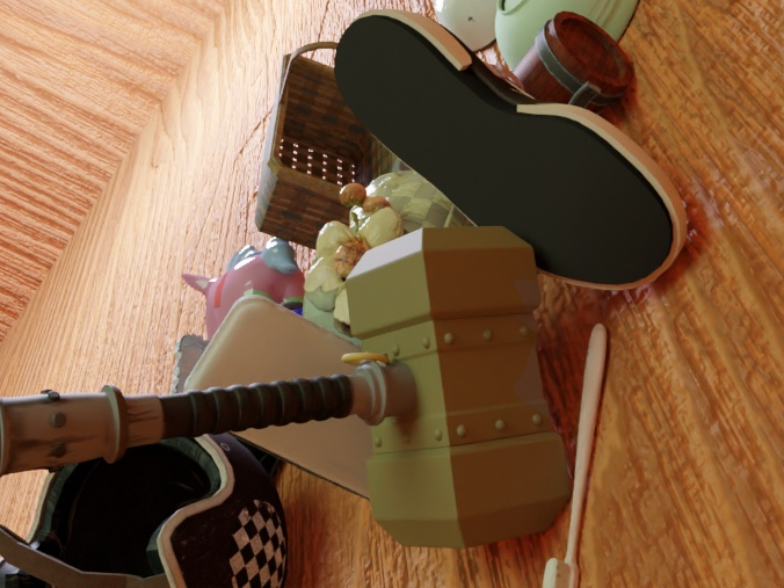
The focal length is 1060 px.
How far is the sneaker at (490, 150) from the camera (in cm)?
75.6
